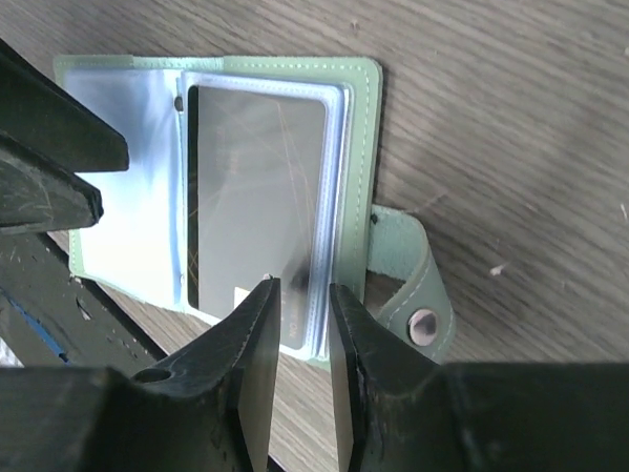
Pixel (509, 291) has a depth from the camera of 4.9 inches.
The real-world distance between pixel (594, 248) and pixel (379, 369) is approximately 2.8 inches.
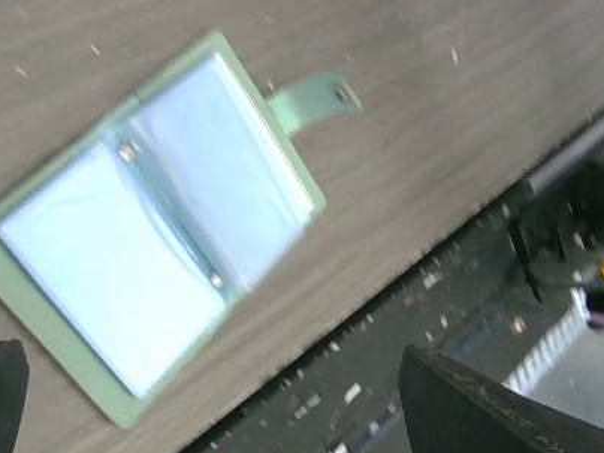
Pixel (512, 233) has a depth from the camera of 18.3 inches.
The real-world distance between pixel (14, 135) and pixel (504, 416) is approximately 8.3 inches.
